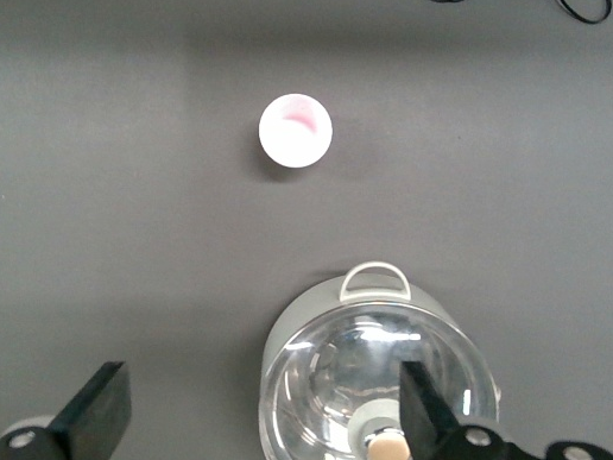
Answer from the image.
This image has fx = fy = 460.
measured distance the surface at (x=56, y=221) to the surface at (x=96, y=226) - 5.2 centimeters
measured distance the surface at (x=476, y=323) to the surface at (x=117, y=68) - 55.3 centimeters
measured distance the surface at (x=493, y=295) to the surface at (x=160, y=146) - 45.8 centimeters
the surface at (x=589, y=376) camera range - 61.4 centimeters
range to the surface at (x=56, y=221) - 56.2 centimeters
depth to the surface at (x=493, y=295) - 59.6 centimeters
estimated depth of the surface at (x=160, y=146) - 55.8 centimeters
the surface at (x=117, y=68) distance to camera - 54.5 centimeters
